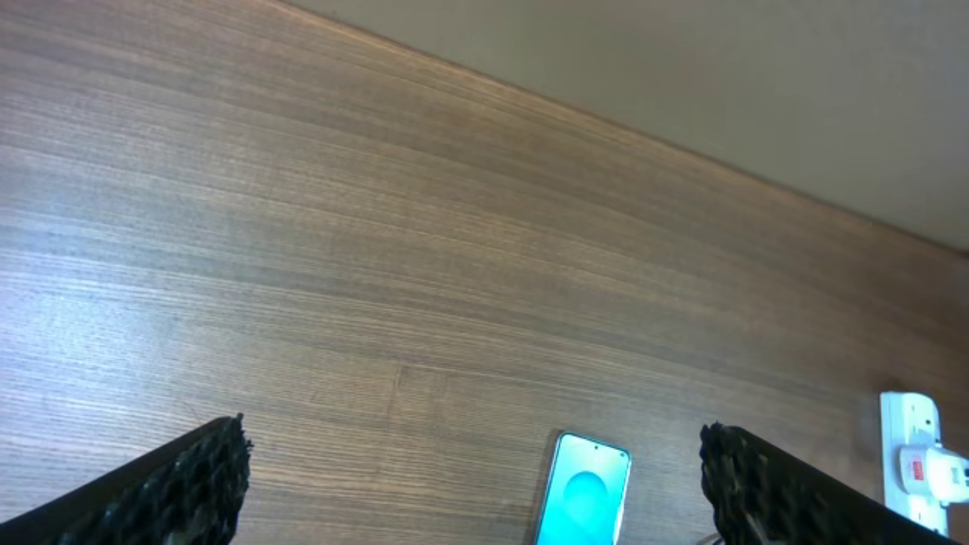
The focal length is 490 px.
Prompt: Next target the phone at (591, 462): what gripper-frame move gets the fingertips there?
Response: 89 millimetres right; 253 millimetres down; 231 millimetres forward

